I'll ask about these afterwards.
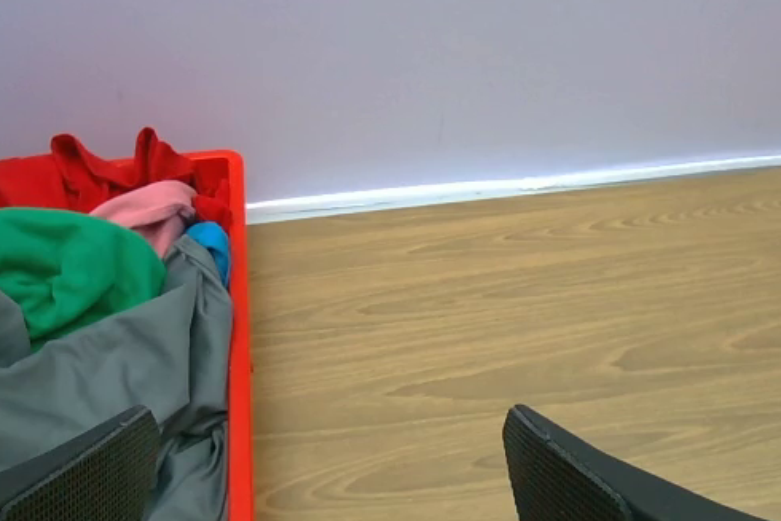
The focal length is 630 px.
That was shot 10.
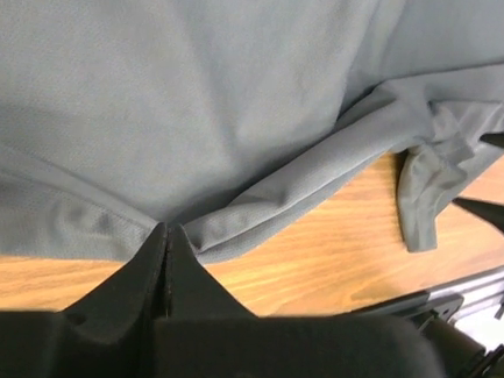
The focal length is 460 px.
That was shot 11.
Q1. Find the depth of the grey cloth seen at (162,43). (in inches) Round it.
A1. about 7 inches

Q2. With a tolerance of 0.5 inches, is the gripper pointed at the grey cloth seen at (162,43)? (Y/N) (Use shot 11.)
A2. N

